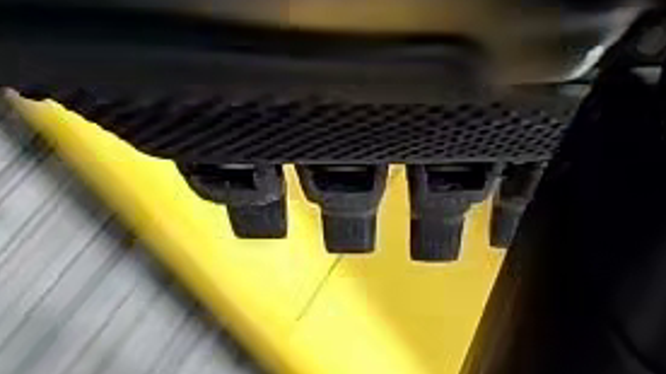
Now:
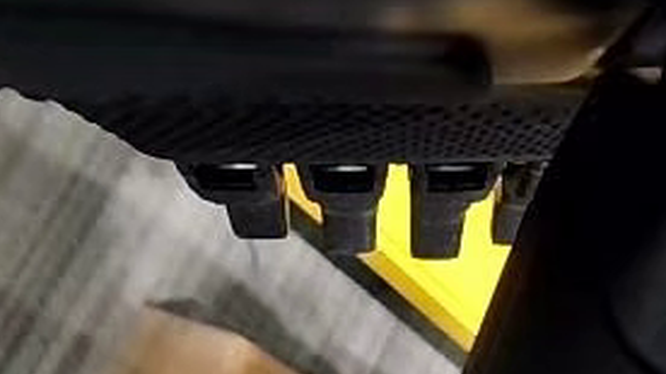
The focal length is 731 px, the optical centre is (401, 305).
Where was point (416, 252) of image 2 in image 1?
on the gripper
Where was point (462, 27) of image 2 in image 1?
on the gripper
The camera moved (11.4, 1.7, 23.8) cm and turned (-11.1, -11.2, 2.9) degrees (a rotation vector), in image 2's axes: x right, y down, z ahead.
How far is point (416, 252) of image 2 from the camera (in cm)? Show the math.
Same point in image 1: it moves with the camera, so can't triangulate
Depth ≈ 16.4 cm
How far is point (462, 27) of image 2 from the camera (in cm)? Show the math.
Same point in image 1: it moves with the camera, so can't triangulate
Depth ≈ 5.6 cm
